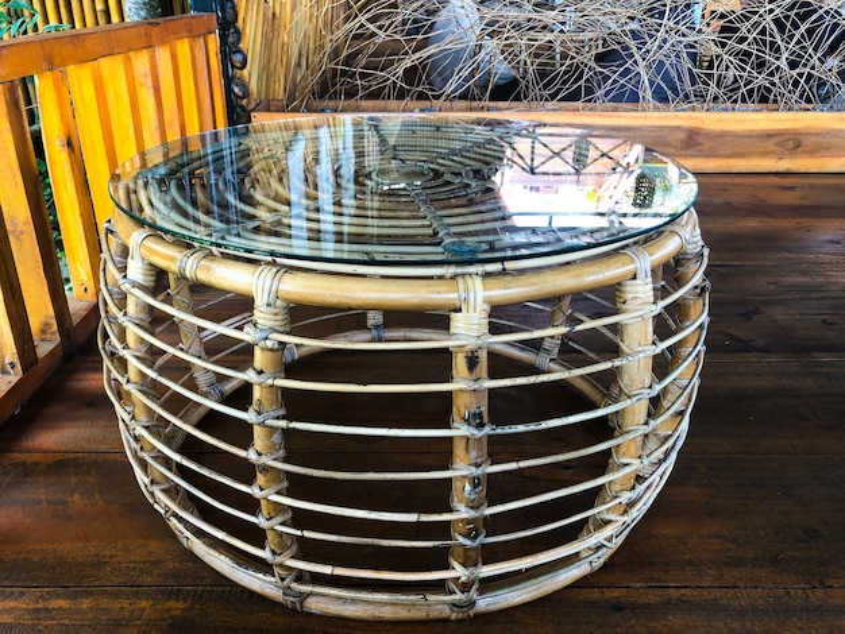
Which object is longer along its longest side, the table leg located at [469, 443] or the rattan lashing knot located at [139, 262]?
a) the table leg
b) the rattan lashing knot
a
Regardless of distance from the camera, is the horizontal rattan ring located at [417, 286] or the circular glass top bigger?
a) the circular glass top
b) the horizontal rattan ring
a
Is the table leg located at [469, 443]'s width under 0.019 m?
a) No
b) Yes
a
